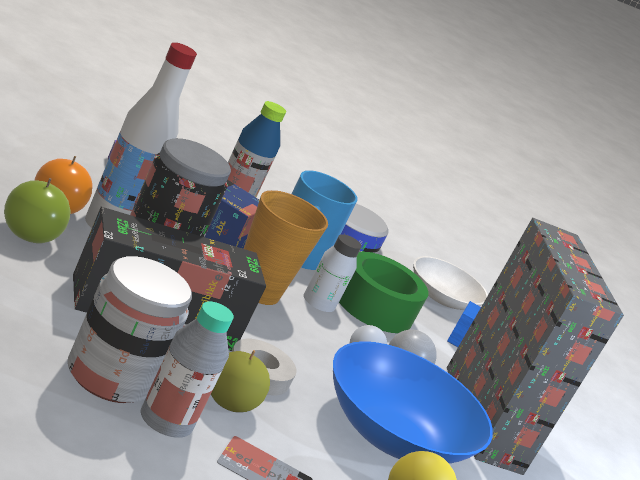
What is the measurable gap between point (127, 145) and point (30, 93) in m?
0.357

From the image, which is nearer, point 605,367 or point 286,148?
point 605,367

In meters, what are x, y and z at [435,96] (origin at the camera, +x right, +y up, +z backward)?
(0.232, 0.288, -2.544)

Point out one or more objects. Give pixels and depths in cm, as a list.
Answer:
- bowl (408,403): 138.3 cm

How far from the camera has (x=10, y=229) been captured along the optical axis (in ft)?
4.396

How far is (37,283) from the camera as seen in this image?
50.75 inches

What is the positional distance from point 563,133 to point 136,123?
1.529 m

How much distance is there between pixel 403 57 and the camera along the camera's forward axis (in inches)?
106.37

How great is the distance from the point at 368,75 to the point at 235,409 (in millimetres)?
1348

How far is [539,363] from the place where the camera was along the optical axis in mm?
1311

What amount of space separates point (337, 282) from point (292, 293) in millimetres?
59

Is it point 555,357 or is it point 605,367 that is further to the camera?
point 605,367

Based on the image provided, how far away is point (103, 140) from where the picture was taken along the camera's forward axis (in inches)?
65.50

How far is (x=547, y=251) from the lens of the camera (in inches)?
53.89

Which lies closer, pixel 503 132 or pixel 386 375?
pixel 386 375

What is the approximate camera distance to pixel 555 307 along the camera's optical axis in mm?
1306

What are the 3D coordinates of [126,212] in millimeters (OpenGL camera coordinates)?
(-218, 31, -1427)

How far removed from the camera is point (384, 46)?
8.900ft
